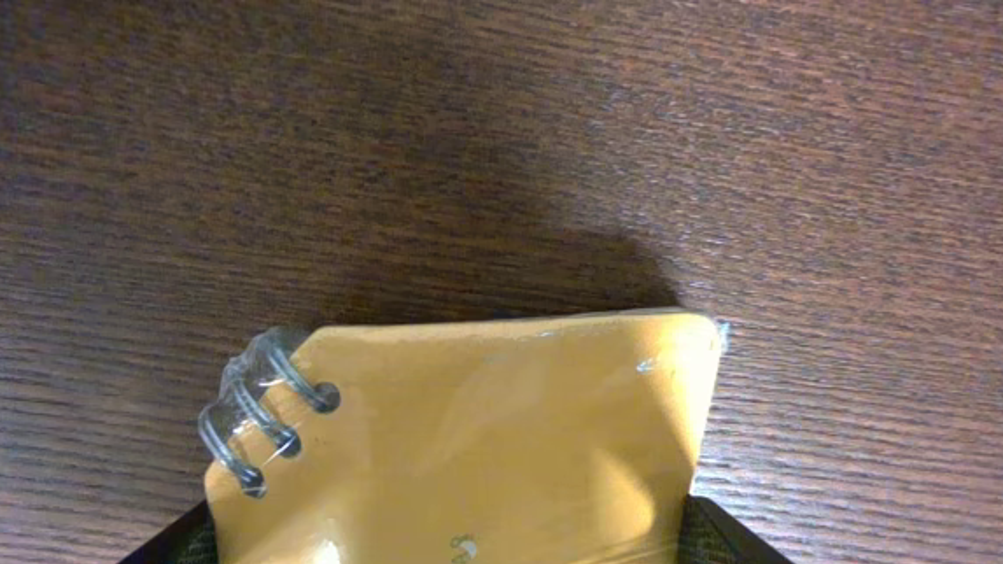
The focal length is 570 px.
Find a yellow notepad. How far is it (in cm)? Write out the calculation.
Location: (471, 508)
Edges: (207, 475), (692, 469)
Span in the image = sqrt((692 - 207)^2 + (475 - 469)^2) = 485 px
Real span: about 7.4 cm
Distance from the camera = focal length * real span / span in the image = 570 * 7.4 / 485 = 8.7 cm
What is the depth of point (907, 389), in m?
0.11
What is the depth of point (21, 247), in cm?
8.9
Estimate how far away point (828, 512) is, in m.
0.11
